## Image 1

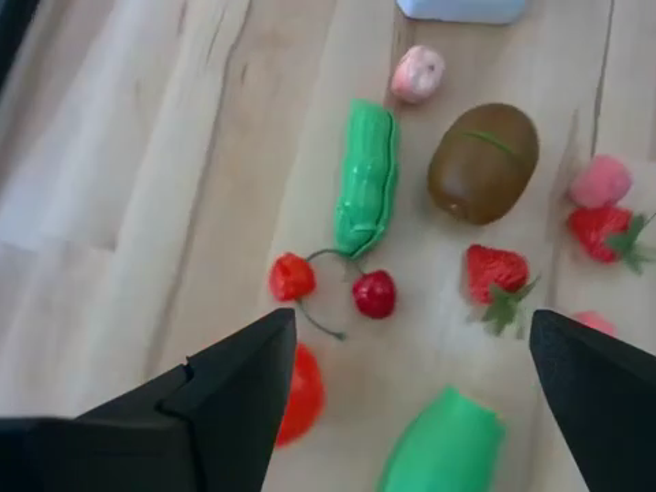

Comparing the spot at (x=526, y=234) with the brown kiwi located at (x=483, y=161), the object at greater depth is the spot at (x=526, y=234).
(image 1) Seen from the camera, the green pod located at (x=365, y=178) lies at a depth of 23.6 cm.
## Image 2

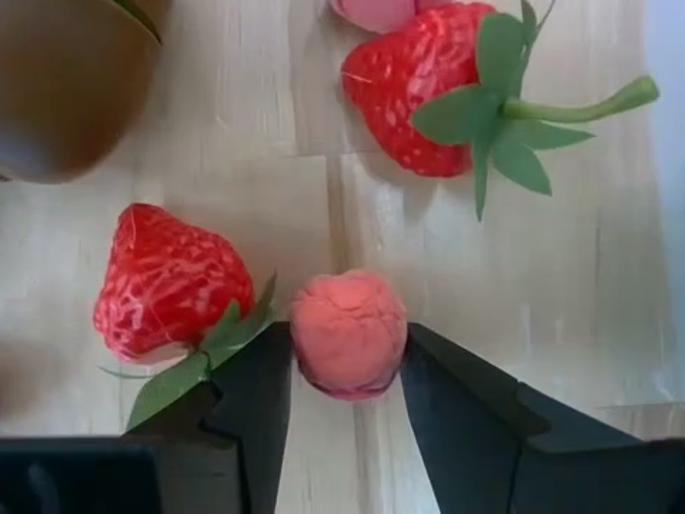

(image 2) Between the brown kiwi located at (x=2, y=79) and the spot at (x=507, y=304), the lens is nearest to the brown kiwi located at (x=2, y=79).
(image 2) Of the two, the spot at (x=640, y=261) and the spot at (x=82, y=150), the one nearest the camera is the spot at (x=82, y=150).
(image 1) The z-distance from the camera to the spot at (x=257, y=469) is 8.4 cm.
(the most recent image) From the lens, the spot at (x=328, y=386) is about 9.6 cm away.
